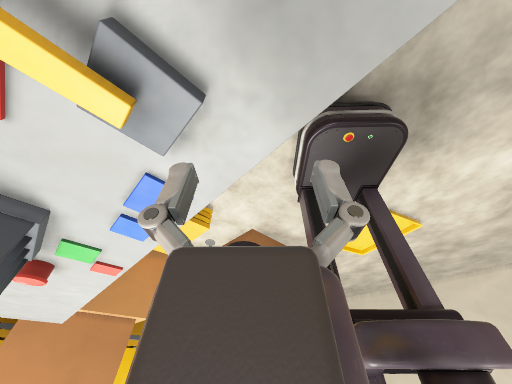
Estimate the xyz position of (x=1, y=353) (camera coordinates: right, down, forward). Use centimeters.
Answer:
(-151.1, 95.9, 116.0)

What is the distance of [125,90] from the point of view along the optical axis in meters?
0.181

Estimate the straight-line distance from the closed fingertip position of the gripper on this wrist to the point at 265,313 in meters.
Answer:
0.093

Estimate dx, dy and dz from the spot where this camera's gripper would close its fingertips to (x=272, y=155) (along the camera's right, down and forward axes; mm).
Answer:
(112, -232, 1191)

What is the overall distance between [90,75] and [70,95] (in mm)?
26

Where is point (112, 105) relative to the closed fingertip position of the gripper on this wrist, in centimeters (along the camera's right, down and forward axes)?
(-11.9, -5.9, 4.4)

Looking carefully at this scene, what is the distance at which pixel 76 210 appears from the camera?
360 millimetres

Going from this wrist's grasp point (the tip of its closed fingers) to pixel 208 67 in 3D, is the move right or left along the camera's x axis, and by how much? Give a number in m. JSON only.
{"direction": "left", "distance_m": 0.044}

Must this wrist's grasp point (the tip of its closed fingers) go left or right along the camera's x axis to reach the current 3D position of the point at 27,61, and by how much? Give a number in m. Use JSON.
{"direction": "left", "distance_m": 0.163}

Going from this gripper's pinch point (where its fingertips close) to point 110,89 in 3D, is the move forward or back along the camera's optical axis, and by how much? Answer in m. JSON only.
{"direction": "forward", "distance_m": 0.039}

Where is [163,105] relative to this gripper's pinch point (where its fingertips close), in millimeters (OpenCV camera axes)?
(-89, -71, 72)

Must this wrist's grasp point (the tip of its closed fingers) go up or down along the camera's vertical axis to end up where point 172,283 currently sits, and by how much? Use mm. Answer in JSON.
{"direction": "down", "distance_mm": 30}

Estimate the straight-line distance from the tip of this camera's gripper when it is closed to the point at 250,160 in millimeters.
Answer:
155

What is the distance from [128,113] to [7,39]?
0.249ft

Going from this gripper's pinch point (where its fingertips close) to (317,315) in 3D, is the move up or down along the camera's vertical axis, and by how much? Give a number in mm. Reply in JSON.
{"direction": "down", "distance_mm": 33}

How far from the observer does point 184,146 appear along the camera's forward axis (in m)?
0.255

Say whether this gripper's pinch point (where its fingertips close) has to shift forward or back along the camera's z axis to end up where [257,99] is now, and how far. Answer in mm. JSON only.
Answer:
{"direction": "forward", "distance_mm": 90}

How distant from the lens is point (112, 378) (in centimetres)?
141.2

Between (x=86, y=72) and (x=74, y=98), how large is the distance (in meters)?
0.025

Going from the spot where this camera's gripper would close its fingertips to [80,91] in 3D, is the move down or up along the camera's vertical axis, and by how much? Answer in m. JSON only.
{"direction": "up", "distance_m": 0.067}
